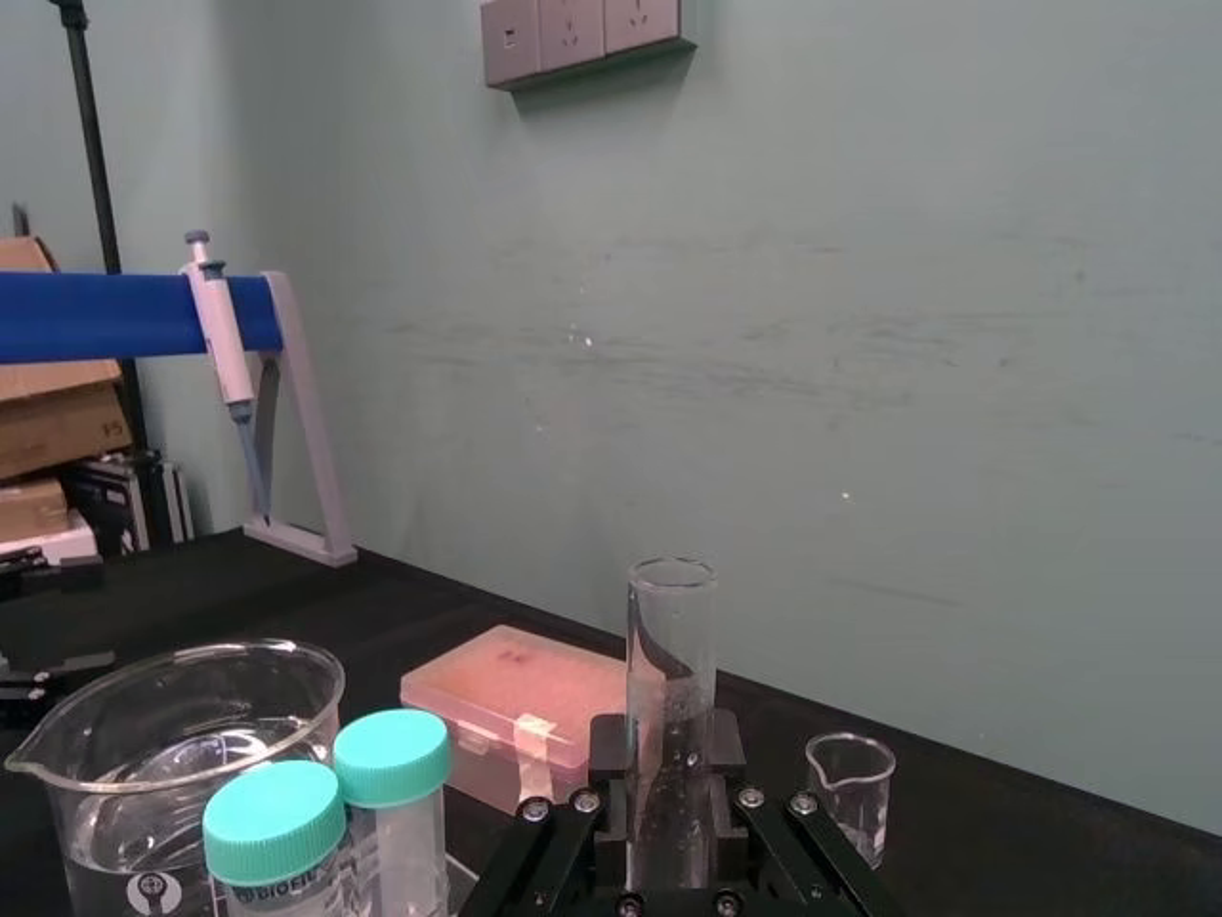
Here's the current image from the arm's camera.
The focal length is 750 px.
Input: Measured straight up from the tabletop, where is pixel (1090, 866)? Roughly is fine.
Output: 0 inches
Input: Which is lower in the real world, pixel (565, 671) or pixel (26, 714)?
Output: pixel (565, 671)
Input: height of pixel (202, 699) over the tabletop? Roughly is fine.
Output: 4 inches
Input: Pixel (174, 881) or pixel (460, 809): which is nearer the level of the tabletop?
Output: pixel (460, 809)
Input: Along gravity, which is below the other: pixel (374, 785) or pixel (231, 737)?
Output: pixel (231, 737)
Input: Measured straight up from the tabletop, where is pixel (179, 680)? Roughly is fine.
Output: 5 inches
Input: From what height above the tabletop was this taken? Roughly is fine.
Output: 10 inches
